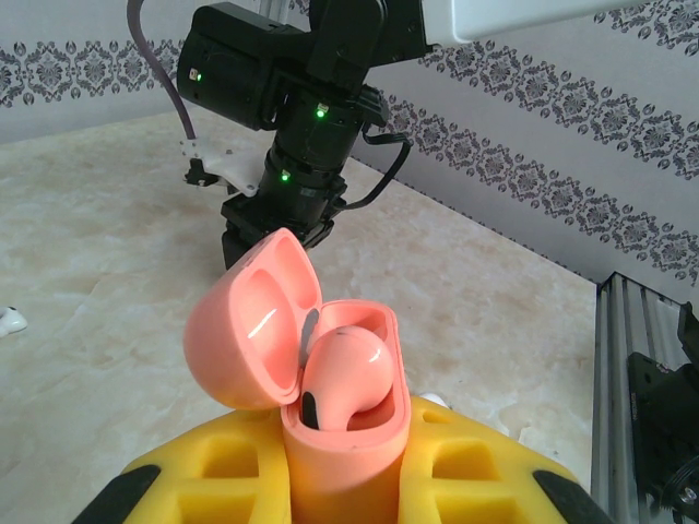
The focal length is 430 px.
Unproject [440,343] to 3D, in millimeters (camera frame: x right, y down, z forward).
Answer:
(102, 80, 444)

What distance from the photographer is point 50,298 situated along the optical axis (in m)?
0.352

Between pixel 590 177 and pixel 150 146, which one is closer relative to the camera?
pixel 150 146

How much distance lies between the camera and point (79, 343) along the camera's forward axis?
32.7 cm

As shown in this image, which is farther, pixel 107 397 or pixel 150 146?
pixel 150 146

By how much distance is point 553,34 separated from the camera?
1.972 feet

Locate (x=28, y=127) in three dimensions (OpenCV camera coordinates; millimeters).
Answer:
(-387, -171, 525)

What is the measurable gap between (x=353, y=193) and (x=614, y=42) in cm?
40.7

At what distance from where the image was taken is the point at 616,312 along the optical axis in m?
0.596

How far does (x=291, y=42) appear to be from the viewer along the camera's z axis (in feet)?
0.887

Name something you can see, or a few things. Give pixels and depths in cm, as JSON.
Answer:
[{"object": "open pink plastic charging case", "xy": [347, 469], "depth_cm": 6.4}]

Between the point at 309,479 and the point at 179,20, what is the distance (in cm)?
74.0

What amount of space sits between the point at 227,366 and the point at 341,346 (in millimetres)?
19

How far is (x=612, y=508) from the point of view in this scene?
0.352 meters

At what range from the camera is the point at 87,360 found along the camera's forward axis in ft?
1.045

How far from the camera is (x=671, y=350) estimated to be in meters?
0.557

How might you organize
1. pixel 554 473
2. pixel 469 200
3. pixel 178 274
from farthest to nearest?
pixel 469 200
pixel 178 274
pixel 554 473

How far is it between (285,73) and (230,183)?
122mm
